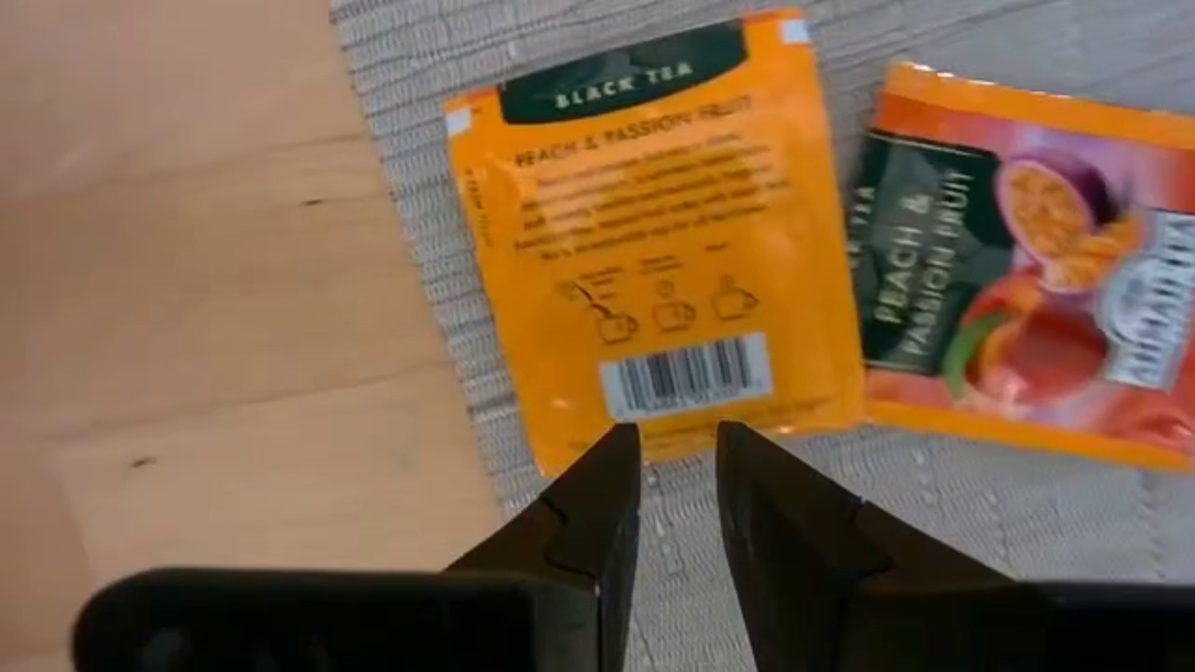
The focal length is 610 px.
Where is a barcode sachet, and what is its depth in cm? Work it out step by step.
Pixel: (712, 374)
Endpoints: (603, 395), (768, 363)
Apparent span = √((768 - 603)² + (395 - 363)²) = 168 px
Physical span ≈ 3.1 cm
Distance from the camera = focal length · physical span / apparent span = 610 · 3.1 / 168 = 11.3 cm
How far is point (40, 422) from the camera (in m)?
0.126
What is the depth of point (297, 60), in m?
0.112
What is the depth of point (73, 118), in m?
0.114
